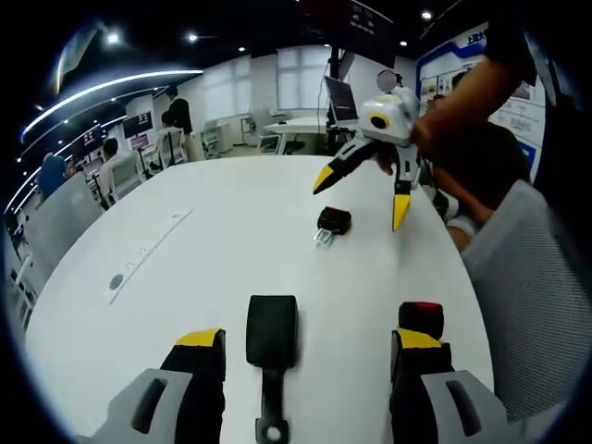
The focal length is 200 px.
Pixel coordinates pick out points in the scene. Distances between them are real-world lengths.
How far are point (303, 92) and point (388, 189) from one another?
4.08 meters

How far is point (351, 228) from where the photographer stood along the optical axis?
33.2 cm

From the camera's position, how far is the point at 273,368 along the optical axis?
14.8 centimetres

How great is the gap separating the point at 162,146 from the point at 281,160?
234.9 centimetres

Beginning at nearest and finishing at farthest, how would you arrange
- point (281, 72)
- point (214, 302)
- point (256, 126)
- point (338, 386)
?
point (338, 386), point (214, 302), point (256, 126), point (281, 72)

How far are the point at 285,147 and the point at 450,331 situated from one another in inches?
88.03

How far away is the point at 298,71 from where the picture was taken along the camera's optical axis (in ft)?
9.91

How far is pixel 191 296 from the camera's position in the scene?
8.88 inches

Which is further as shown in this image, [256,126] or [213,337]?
[256,126]

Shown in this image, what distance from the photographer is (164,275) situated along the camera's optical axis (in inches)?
9.98

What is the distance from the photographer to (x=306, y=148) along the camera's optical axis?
7.534 ft

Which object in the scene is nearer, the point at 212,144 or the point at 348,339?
the point at 348,339

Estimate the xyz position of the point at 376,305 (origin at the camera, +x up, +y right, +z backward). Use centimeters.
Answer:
(-8.2, 8.4, -21.3)

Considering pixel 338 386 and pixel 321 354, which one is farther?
pixel 321 354

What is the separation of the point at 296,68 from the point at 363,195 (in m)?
4.30

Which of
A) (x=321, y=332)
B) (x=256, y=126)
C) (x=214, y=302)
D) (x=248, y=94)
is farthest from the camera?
(x=248, y=94)

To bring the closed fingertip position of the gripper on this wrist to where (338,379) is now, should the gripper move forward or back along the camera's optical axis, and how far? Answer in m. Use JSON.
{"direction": "forward", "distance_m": 0.033}

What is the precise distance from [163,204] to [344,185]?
519 mm

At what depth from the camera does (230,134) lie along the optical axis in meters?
4.03

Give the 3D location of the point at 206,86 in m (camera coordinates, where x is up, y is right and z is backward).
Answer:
(3.740, -2.450, -3.306)

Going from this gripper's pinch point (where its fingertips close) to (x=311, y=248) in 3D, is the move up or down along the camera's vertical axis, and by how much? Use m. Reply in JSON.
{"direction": "up", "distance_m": 0.041}

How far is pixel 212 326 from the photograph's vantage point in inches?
7.65

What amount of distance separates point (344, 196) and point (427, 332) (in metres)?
0.34

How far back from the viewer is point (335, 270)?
261mm

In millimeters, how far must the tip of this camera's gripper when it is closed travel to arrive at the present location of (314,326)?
91

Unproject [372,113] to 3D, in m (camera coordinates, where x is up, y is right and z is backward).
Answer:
(0.164, 0.088, -0.210)

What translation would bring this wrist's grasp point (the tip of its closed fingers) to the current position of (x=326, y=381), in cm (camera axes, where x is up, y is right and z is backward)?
(-7.8, 1.7, -3.2)
